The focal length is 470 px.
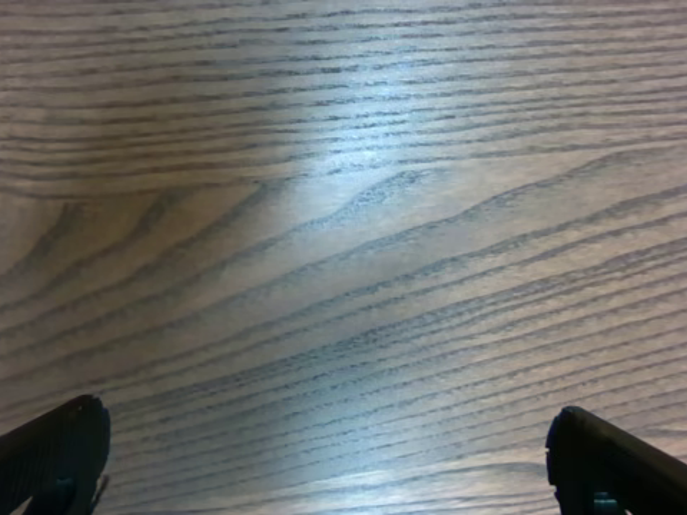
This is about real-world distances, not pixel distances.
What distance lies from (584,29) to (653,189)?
6.6 centimetres

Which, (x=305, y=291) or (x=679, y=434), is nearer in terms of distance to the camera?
(x=305, y=291)

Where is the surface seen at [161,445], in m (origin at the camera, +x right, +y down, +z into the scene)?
(-0.069, 0.071, 0.173)

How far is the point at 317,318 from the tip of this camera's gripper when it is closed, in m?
0.077

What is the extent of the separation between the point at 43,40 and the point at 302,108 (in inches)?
3.23

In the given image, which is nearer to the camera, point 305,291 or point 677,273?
point 305,291

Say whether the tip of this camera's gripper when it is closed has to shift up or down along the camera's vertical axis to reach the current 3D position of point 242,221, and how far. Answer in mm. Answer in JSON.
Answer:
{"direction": "up", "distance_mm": 47}

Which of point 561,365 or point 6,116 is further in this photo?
point 561,365

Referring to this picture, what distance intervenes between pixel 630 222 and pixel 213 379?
0.557 feet

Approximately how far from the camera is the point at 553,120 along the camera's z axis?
0.552 feet

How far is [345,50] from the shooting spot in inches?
6.04

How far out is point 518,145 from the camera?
168 millimetres

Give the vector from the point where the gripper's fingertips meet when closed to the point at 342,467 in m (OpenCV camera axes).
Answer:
(0.003, 0.050, 0.091)

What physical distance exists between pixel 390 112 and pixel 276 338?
9.0 cm

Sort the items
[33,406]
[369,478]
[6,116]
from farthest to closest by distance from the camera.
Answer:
[369,478], [33,406], [6,116]

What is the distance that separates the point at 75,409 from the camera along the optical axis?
83 mm

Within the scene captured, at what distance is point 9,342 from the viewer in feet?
0.515

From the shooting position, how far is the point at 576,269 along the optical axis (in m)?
0.182

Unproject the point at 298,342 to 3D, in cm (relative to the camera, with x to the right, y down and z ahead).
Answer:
(-1.7, 3.2, 17.2)

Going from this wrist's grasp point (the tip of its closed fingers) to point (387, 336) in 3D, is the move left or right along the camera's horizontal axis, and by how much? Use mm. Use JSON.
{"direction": "right", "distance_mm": 20}

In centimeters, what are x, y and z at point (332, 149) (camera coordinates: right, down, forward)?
(-0.4, -3.7, 15.9)

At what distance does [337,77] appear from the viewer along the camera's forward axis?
155 millimetres

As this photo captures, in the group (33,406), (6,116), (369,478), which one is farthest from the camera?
(369,478)

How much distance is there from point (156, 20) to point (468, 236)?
0.418 feet

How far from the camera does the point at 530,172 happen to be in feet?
0.561

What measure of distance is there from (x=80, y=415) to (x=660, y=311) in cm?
20.8

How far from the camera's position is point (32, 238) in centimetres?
15.1
